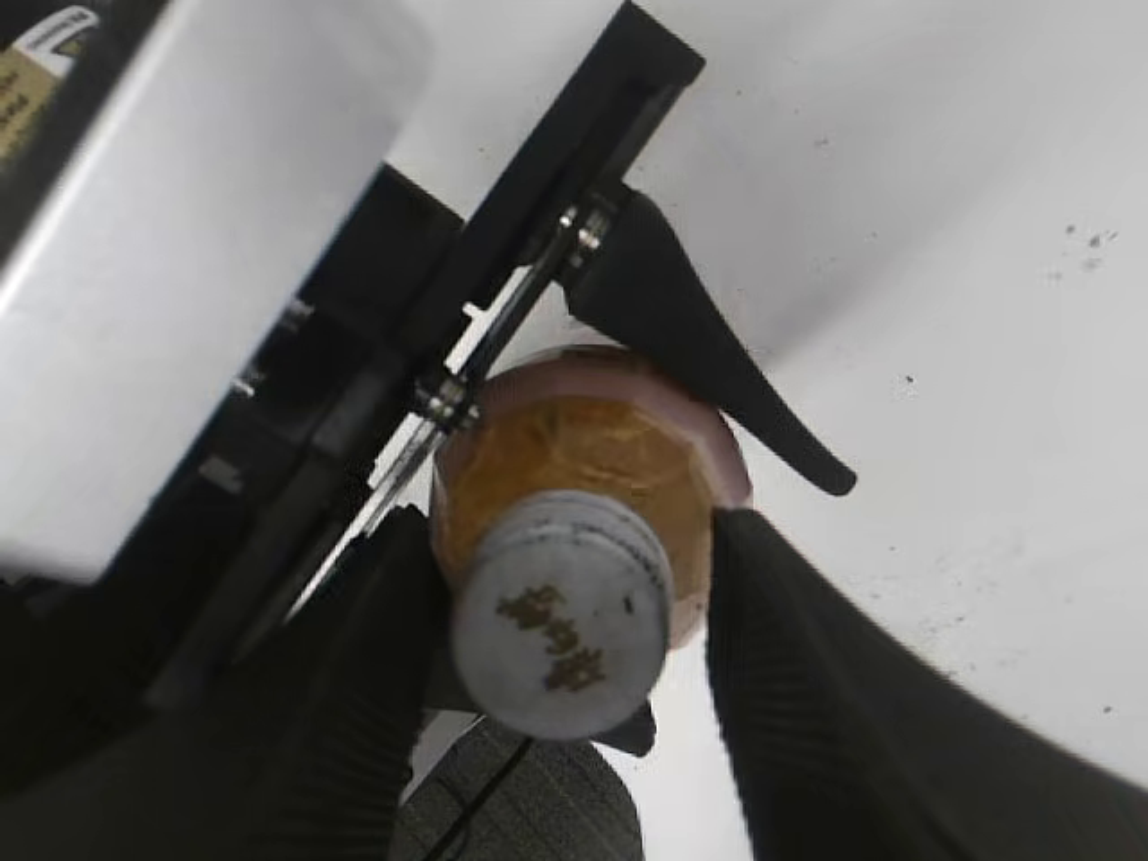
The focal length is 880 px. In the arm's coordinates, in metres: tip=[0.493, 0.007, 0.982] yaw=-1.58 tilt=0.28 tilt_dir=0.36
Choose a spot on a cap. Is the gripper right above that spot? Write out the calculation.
Cap: at (560, 616)
Going straight down, the gripper lands at: (570, 582)
Offset right in the picture ≈ -0.001 m
Offset up in the picture ≈ -0.001 m
Picture right, in the arm's axes = (cos(yaw), sin(yaw)) = (cos(-1.58), sin(-1.58)) = (-0.009, -1.000)
Picture up, in the arm's axes = (-sin(yaw), cos(yaw)) = (1.000, -0.009)
Move = offset right × picture right + offset up × picture up = -0.001 × (-0.009, -1.000) + (-0.001) × (1.000, -0.009) = (-0.001, 0.001) m
Target = tip + move = (0.493, 0.007) + (-0.001, 0.001) = (0.492, 0.008) m
Length of the move = √((-0.001)² + 0.001²) = 0.001 m
Lined up (within 0.02 m)? 0.001 < 0.02, so yes
